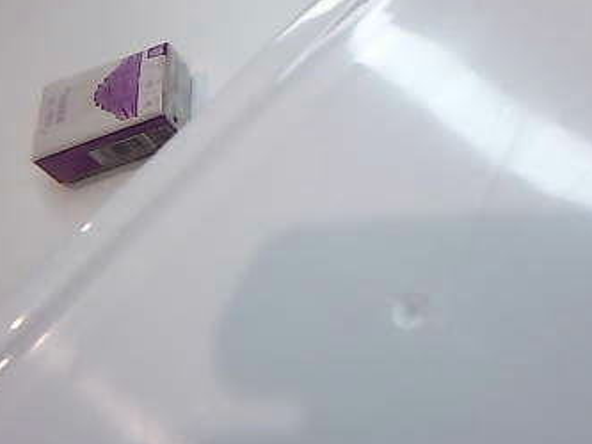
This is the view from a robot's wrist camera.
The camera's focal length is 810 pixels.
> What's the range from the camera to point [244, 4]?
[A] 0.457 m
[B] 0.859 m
A
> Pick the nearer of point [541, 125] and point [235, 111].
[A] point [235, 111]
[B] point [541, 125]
B
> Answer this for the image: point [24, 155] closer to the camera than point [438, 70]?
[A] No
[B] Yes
A
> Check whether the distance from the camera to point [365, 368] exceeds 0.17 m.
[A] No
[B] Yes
B
